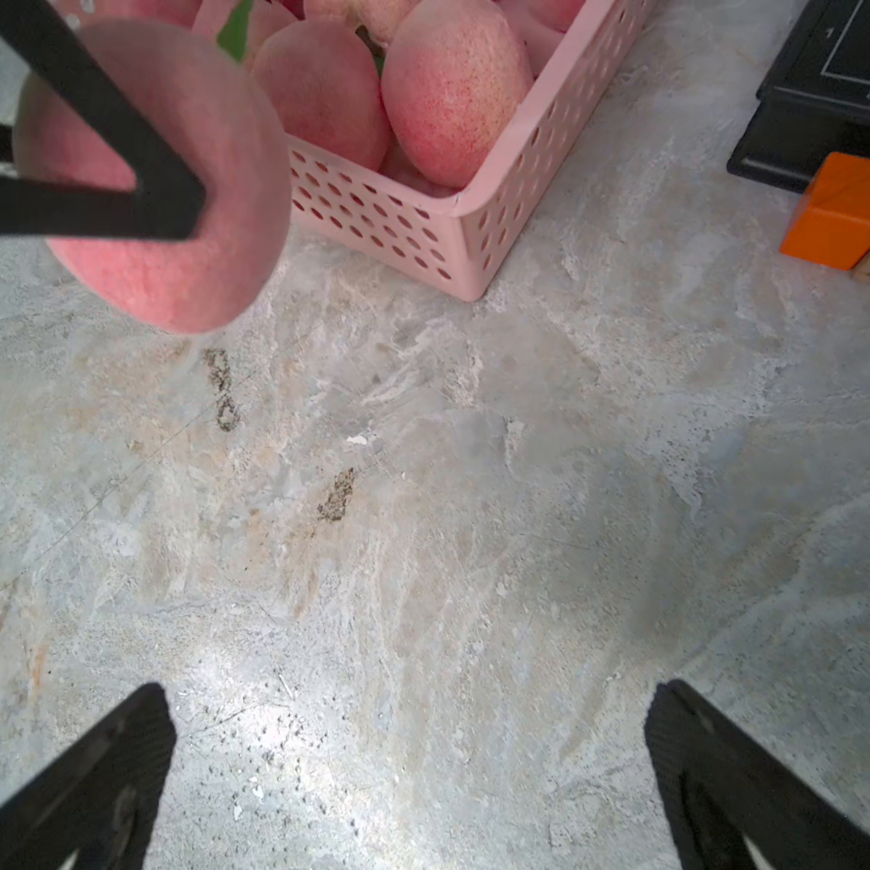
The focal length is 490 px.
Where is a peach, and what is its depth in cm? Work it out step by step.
Pixel: (313, 67)
Endpoints: (258, 55), (383, 109)
Span in the image = sqrt((383 - 258)**2 + (109 - 55)**2) = 136 px
Real span ~ 6.5 cm
Distance from the camera = focal length * real span / span in the image = 490 * 6.5 / 136 = 23.4 cm
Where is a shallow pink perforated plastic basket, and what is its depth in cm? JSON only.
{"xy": [444, 240], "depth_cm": 21.2}
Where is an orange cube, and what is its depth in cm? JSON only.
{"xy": [845, 212], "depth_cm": 19.8}
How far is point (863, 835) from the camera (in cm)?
6.2
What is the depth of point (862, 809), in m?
0.172
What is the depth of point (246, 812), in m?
0.222
